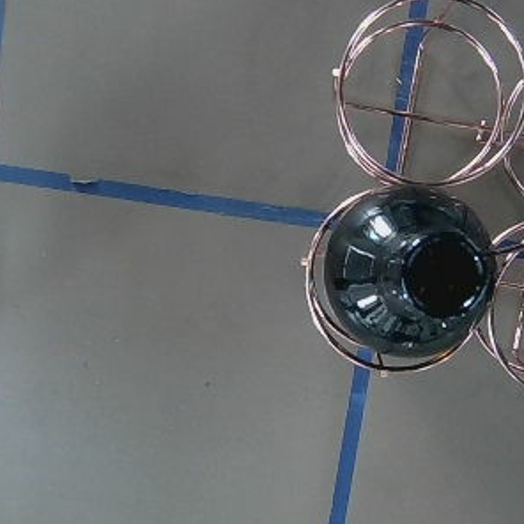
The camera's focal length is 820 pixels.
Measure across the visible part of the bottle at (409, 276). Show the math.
Real size ≈ 7.0 cm
Opposite edges: (409, 186), (409, 356)
Size in the image = 356 - 186 = 170 px
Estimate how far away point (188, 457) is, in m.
0.51
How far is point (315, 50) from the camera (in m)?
0.48
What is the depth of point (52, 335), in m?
0.50
